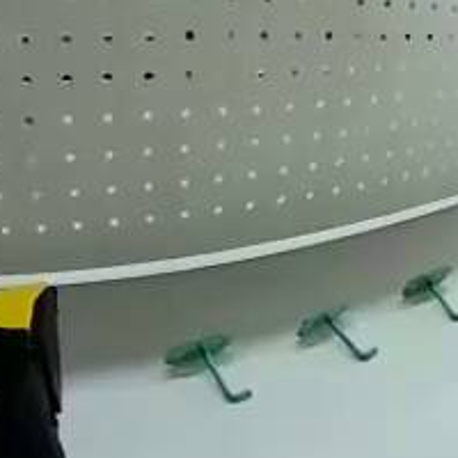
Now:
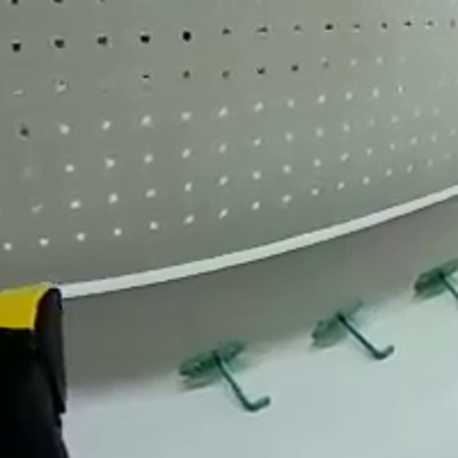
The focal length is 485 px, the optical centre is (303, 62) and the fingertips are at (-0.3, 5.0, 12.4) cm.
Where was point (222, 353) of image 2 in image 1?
[207, 345]
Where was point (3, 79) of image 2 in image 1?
[10, 68]
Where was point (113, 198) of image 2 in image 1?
[111, 189]
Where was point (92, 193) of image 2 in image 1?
[91, 183]
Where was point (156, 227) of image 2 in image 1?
[152, 220]
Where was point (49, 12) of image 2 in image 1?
[58, 6]
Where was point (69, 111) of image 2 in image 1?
[73, 102]
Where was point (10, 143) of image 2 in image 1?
[14, 130]
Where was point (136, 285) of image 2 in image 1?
[129, 276]
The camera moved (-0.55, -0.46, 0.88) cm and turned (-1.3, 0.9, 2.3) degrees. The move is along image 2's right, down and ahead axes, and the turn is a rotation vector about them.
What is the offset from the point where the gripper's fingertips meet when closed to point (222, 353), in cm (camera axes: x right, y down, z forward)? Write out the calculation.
Same point in image 1: (207, 345)
Lens distortion: too large to triangulate
Depth by eye ≈ 24.4 cm
Right of the camera ≈ -4.7 cm
Down from the camera ≈ 17.0 cm
Offset = (right, down, depth) − fingertips = (-4.7, 17.0, 24.4) − (-0.3, 5.0, 12.4) = (-4.4, 12.0, 12.0) cm
Between the fingers? no
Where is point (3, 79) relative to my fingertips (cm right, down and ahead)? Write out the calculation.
Same point in image 1: (10, 68)
Lens distortion: large, but it has little effect on this depth
Corrected for the turn = (10, 68) rotated by (1.3, -0.9, -2.3) degrees = (0, 69)
Shift in y = 69 − 79 = -10 px
Pixels from centre = 69 − 62 = 7 px
Depth = (focal length × move down − pixels from centre × move ahead) / shift = (485 × (-0.46) − 7 × 0.88) / (-10) = (-223.1 − 6.16) / (-10) = -229.26 / (-10) = 22.9 cm
Right of the camera ≈ -16.4 cm
Down from the camera ≈ 0.9 cm
Offset = (right, down, depth) − fingertips = (-16.4, 0.9, 22.9) − (-0.3, 5.0, 12.4) = (-16.1, -4.1, 10.5) cm
Between the fingers? no
